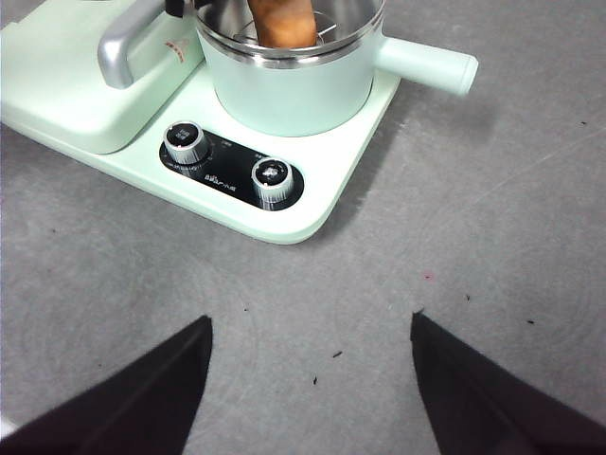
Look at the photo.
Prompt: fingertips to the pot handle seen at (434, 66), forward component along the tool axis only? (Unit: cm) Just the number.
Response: 25.9

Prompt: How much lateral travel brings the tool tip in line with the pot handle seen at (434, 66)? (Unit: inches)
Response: right: 3.8

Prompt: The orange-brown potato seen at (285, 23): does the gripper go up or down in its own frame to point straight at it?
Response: up

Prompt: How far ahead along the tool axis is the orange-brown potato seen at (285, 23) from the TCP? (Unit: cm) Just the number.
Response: 27.1

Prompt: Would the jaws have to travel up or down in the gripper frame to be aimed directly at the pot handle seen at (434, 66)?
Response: up

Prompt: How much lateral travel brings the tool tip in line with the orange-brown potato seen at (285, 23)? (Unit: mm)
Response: left: 20

